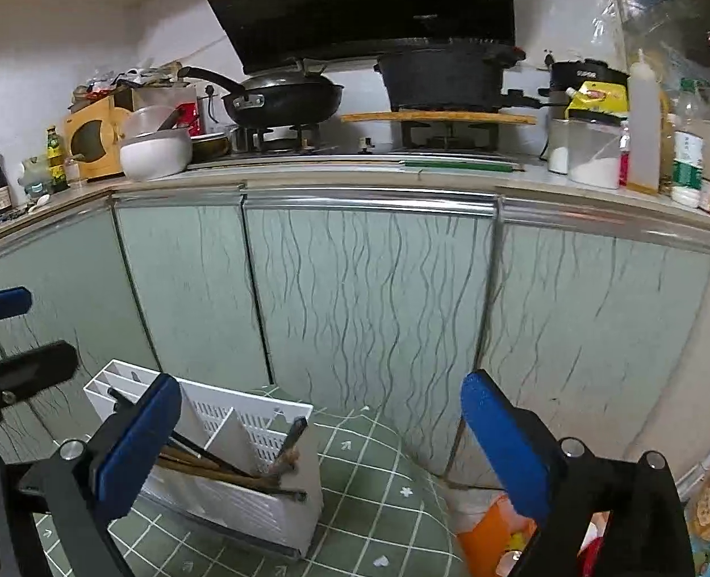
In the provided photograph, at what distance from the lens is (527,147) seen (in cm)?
87.4

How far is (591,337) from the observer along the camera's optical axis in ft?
1.60

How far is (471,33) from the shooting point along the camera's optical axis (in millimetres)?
741

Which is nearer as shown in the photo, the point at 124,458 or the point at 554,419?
the point at 124,458

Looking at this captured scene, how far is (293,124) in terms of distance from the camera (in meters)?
0.81

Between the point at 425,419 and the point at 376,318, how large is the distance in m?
0.26

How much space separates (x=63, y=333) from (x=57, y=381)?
815 mm

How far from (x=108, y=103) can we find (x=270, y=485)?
3.955 ft

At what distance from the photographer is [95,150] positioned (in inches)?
35.02

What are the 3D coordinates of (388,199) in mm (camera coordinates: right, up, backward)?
(53, 137, -528)

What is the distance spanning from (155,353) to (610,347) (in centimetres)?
118.9

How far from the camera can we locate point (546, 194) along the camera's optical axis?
1.428 ft

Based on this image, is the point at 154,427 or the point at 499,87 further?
the point at 499,87

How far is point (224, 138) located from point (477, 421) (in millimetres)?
1027

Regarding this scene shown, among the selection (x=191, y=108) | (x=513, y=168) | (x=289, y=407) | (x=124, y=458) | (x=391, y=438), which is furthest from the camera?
(x=191, y=108)

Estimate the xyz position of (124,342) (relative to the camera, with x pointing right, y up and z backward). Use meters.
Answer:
(-0.668, -0.162, -0.850)

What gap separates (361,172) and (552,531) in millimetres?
530

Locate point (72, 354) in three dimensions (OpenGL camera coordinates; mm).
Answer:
(-118, -29, -110)

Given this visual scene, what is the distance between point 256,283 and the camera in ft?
2.27

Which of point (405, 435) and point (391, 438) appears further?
point (405, 435)

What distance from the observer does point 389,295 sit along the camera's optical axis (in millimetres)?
601

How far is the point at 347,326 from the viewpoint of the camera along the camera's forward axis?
66.0 centimetres

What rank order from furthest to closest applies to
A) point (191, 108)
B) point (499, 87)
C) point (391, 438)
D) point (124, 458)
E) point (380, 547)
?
point (191, 108)
point (499, 87)
point (391, 438)
point (380, 547)
point (124, 458)
